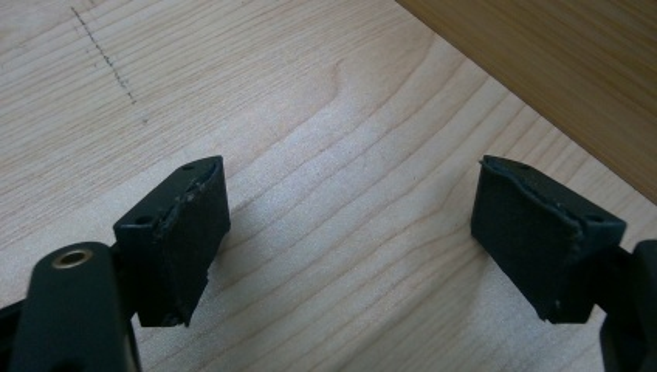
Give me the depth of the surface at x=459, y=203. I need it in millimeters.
106
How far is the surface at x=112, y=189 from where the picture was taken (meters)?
0.107
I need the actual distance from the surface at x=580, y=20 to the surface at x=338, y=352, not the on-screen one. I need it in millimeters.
113
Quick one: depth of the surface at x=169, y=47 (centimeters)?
13.3
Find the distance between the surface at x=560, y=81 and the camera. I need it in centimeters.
10.7
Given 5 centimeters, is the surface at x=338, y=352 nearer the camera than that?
no
